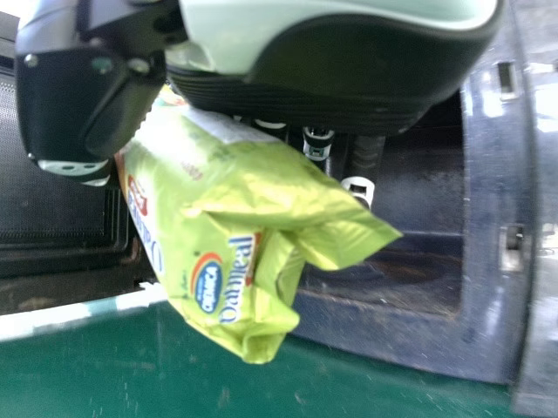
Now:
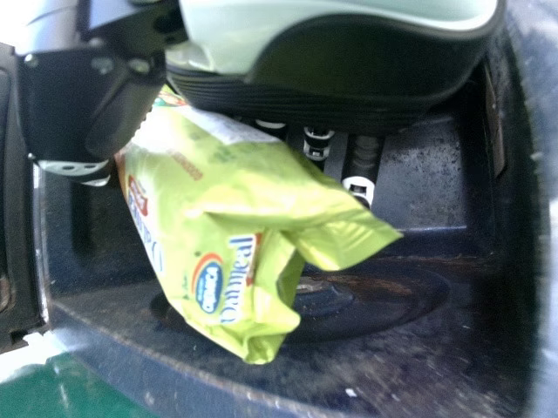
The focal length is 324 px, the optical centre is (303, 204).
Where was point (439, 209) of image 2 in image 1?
[453, 216]
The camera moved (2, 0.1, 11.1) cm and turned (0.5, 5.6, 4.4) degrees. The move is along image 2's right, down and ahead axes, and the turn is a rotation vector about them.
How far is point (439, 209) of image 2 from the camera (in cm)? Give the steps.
Same point in image 1: (453, 216)
Lens distortion: too large to triangulate
Depth: about 33.0 cm
